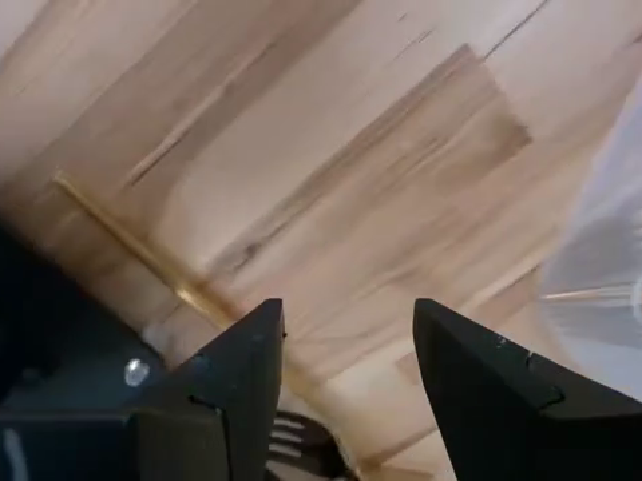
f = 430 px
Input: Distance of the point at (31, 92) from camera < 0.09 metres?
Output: no
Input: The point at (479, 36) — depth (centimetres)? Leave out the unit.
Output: 14.7
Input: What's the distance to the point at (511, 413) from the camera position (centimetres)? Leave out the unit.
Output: 6.5
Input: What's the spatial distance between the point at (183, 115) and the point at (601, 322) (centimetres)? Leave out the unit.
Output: 19.2
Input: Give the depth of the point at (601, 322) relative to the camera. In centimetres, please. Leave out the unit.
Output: 18.9
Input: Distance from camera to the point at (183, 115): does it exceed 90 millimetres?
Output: yes
